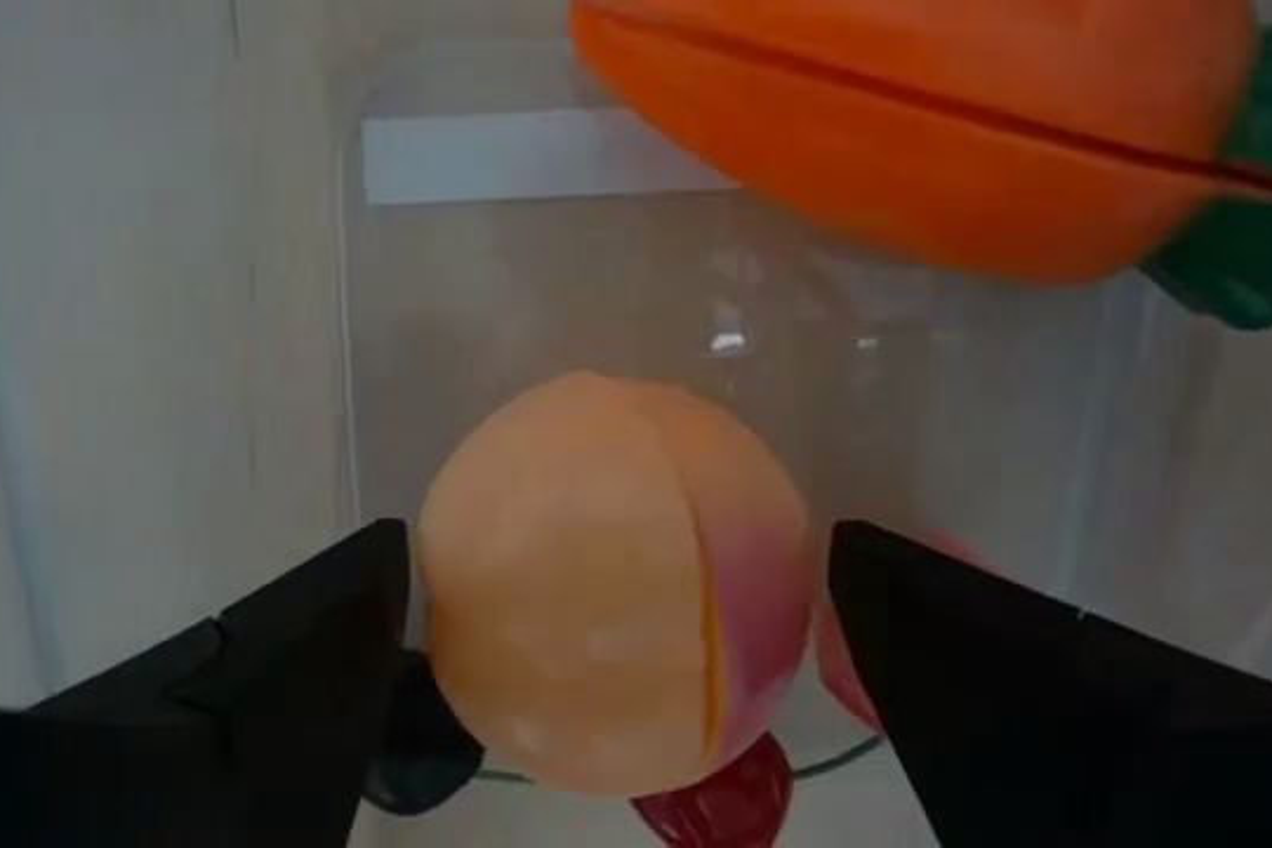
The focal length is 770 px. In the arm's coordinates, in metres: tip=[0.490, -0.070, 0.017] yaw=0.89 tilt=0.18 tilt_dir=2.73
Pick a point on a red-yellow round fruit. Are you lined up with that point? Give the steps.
Red-yellow round fruit: at (606, 599)
Going straight down, the gripper lands at: (624, 564)
Offset right in the image ≈ -0.003 m
Offset up in the image ≈ 0.002 m
Image right, in the arm's axes = (cos(yaw), sin(yaw)) = (cos(0.89), sin(0.89)) = (0.629, 0.777)
Image up, in the arm's axes = (-sin(yaw), cos(yaw)) = (-0.777, 0.629)
Move = offset right · image right + offset up · image up = -0.003 · (0.629, 0.777) + 0.002 · (-0.777, 0.629) = (-0.003, -0.001) m
Goal = tip + move = (0.490, -0.070) + (-0.003, -0.001) = (0.487, -0.071) m
Length of the move = √((-0.003)² + (-0.001)²) = 0.003 m
Lined up (within 0.02 m)? 0.003 < 0.02, so yes
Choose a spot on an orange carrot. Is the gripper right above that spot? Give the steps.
Orange carrot: at (926, 118)
Going straight down, the gripper lands at: (624, 564)
Offset right in the image ≈ 0.030 m
Offset up in the image ≈ 0.055 m
Image right, in the arm's axes = (cos(yaw), sin(yaw)) = (cos(0.89), sin(0.89)) = (0.629, 0.777)
Image up, in the arm's axes = (-sin(yaw), cos(yaw)) = (-0.777, 0.629)
Move = offset right · image right + offset up · image up = 0.030 · (0.629, 0.777) + 0.055 · (-0.777, 0.629) = (-0.024, 0.058) m
Goal = tip + move = (0.490, -0.070) + (-0.024, 0.058) = (0.466, -0.012) m
Length of the move = √((-0.024)² + 0.058²) = 0.063 m
Lined up (within 0.02 m)? 0.063 ≥ 0.02, so no
